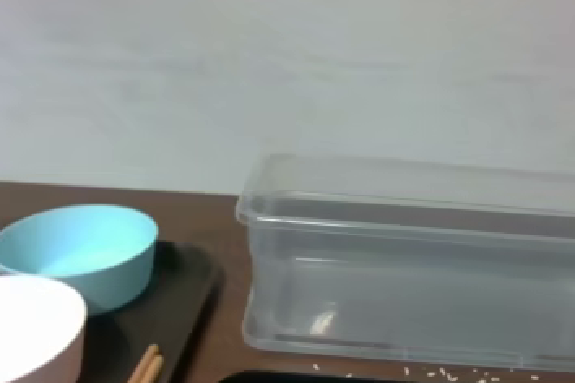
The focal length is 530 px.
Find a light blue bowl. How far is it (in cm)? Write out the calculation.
Position in the image: (82, 244)
Edge pixels: (24, 217), (149, 279)
Span in the image = √((149 - 24)² + (279 - 217)²) = 140 px
Physical span ≈ 11.5 cm
Distance = focal length · physical span / span in the image = 530 · 11.5 / 140 = 43.5 cm
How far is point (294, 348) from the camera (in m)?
0.377
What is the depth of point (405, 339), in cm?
39.6
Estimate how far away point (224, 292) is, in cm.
43.9
